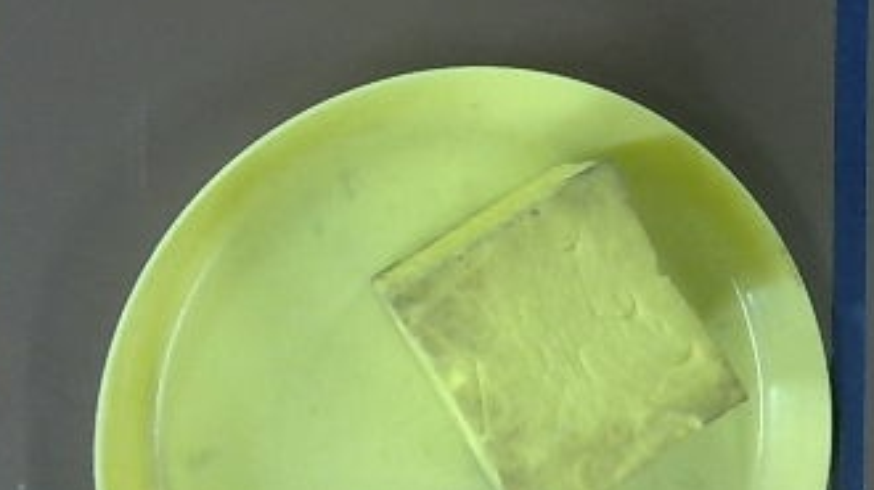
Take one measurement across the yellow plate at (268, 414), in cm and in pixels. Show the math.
Real size ≈ 18.3 cm
Edge pixels: (101, 402), (827, 402)
Size in pixels = 827 − 101 = 726 px
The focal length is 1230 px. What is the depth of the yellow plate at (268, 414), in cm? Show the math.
Depth = focal length × real size / size in pixels = 1230 × 18.3 / 726 = 31.0 cm
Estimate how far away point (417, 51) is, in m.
0.32
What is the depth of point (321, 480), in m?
0.31
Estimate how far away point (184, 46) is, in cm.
30.9
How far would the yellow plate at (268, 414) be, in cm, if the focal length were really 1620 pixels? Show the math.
Depth = focal length × real size / size in pixels = 1620 × 18.3 / 726 = 40.8 cm
